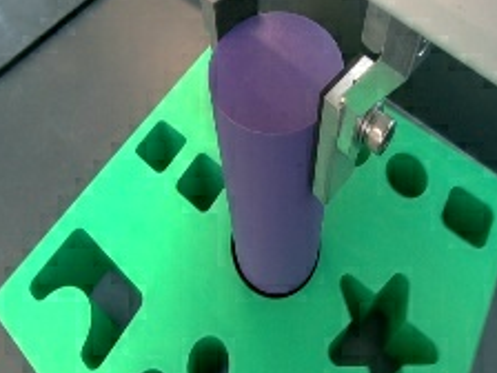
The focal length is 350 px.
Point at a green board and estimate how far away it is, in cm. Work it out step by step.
Position in the image: (418, 234)
Edges: (49, 231), (470, 363)
Apparent span = √((470 - 49)² + (363 - 231)²) = 441 px
True span ≈ 24.6 cm
Distance = focal length · true span / apparent span = 350 · 24.6 / 441 = 19.5 cm
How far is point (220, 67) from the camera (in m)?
0.127
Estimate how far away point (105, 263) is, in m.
0.248
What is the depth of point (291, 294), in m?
0.194
